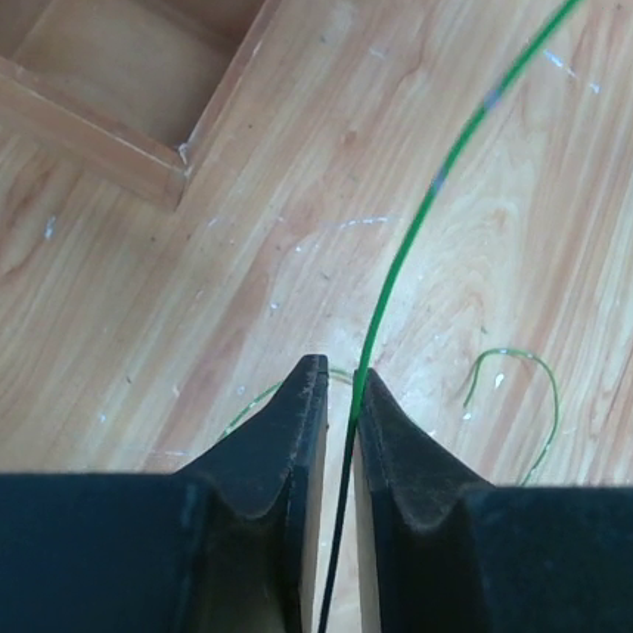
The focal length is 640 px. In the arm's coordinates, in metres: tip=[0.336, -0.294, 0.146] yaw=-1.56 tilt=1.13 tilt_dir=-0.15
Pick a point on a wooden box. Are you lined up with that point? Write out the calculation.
Wooden box: pixel (89, 33)
Spot straight below the gripper: (244, 408)
Offset right in the picture ≈ -0.077 m
Offset up in the picture ≈ 0.157 m
Picture right, in the arm's axes = (cos(yaw), sin(yaw)) = (cos(-1.56), sin(-1.56)) = (0.011, -1.000)
Picture up, in the arm's axes = (-sin(yaw), cos(yaw)) = (1.000, 0.011)
Move = offset right * picture right + offset up * picture up = -0.077 * (0.011, -1.000) + 0.157 * (1.000, 0.011) = (0.156, 0.079) m
Goal = tip + move = (0.336, -0.294) + (0.156, 0.079) = (0.492, -0.215) m
Length of the move = sqrt(0.156^2 + 0.079^2) = 0.175 m
Lined up (within 0.02 m)? 0.175 >= 0.02, so no
